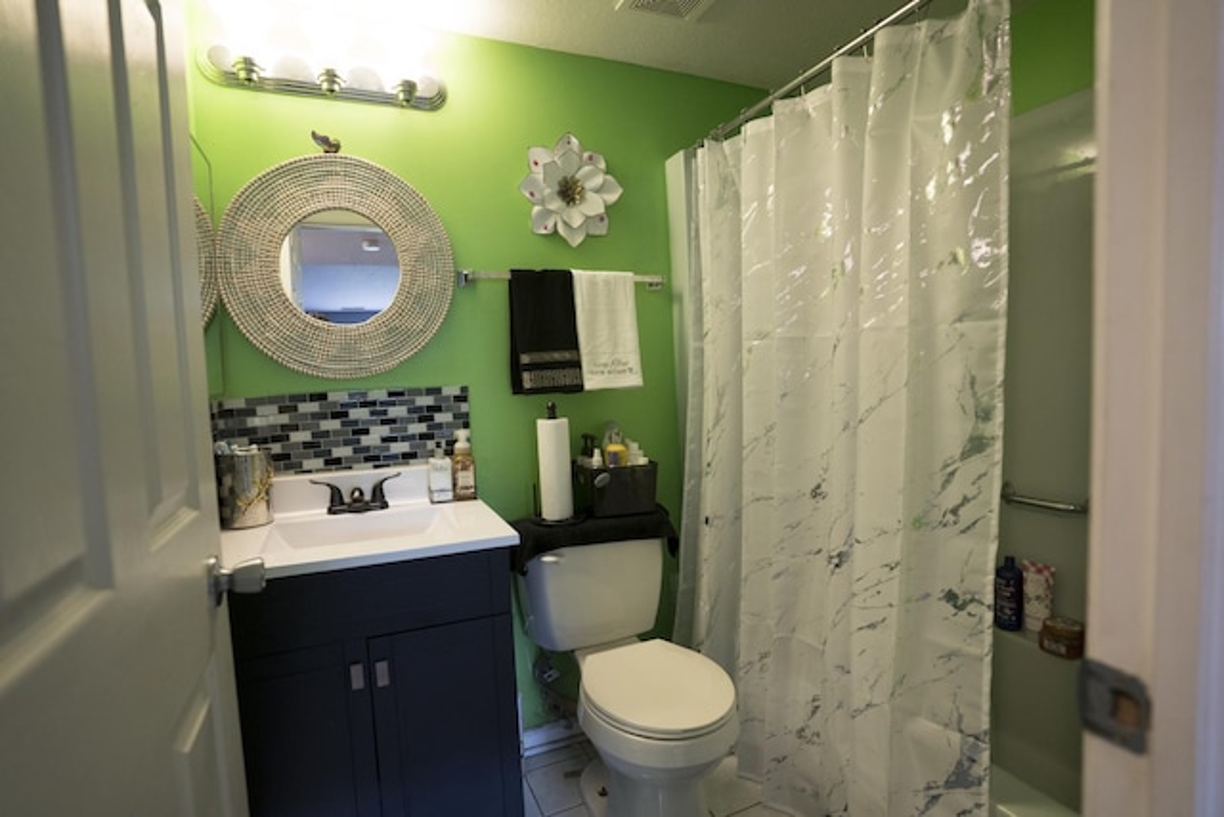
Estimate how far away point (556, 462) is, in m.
1.771
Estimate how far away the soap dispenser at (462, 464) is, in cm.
177.5
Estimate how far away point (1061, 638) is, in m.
1.453
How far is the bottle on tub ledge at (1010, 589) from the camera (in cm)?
159.0
